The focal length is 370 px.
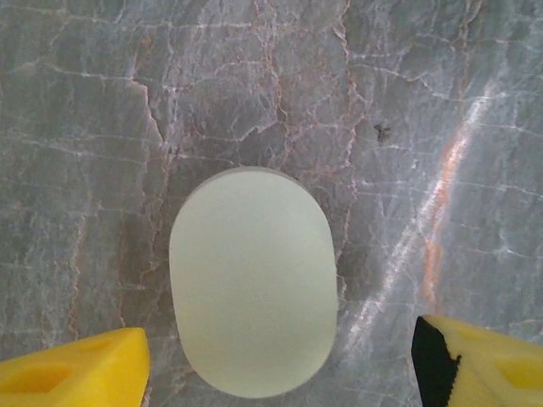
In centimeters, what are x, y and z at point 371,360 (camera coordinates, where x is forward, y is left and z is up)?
(12.5, -3.4, -5.3)

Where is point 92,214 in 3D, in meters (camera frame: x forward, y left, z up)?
(0.108, 0.052, -0.003)

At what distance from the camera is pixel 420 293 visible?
0.121 metres

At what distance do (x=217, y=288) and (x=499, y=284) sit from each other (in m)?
0.096

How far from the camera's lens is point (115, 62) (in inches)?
3.98

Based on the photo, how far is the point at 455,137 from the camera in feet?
0.370

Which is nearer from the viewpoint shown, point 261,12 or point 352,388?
point 261,12

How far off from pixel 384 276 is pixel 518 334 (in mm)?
55

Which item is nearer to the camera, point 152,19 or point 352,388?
point 152,19

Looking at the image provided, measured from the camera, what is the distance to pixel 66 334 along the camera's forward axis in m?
0.114

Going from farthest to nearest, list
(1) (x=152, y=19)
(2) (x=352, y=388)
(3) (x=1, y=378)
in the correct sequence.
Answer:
(2) (x=352, y=388), (1) (x=152, y=19), (3) (x=1, y=378)

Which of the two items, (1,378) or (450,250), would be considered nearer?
(1,378)

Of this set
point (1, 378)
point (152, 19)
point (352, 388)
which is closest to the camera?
point (1, 378)

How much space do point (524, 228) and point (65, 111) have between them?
145 mm

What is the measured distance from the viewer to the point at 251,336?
3.58 inches

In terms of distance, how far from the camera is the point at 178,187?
10.9 centimetres

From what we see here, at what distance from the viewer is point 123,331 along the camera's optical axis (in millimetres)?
87

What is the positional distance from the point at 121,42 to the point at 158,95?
0.66 inches

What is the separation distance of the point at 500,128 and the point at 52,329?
5.95 inches

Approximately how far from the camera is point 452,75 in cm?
10.9

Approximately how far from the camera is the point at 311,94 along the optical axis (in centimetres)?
10.7

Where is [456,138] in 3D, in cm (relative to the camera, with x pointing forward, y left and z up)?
(11.3, -5.7, 2.0)

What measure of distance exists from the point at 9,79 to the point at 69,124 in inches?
0.74
